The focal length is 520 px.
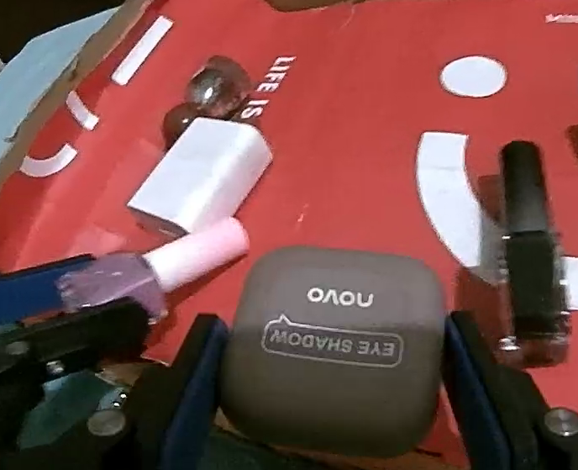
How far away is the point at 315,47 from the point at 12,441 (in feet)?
0.87

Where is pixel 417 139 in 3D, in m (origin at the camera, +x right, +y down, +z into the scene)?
(0.057, -0.042, 0.220)

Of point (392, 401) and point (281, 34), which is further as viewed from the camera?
point (281, 34)

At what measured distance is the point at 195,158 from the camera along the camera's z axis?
23.3cm

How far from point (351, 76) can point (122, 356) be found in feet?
0.60

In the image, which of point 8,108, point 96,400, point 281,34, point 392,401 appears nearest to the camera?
point 392,401

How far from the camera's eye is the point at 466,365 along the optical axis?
95mm

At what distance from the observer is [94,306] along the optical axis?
0.17 m

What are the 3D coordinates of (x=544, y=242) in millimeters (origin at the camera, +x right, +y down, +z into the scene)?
(72, 3, 134)

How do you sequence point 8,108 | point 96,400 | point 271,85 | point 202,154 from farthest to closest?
point 8,108, point 271,85, point 202,154, point 96,400

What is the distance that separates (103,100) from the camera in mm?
286

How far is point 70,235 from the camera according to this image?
0.25 metres

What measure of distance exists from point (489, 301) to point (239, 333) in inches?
3.74

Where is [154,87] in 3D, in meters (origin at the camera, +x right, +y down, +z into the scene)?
(-0.083, -0.088, 0.298)

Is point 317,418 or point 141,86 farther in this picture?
point 141,86

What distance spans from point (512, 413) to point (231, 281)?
14.9 centimetres

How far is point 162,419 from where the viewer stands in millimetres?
82

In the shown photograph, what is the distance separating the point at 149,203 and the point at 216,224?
3.5 centimetres

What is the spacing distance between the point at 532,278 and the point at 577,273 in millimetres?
44

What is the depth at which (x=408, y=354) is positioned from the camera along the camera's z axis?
10.3 cm

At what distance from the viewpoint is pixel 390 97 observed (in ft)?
0.80

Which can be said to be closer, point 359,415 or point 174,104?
point 359,415

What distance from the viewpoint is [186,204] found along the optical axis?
0.710ft
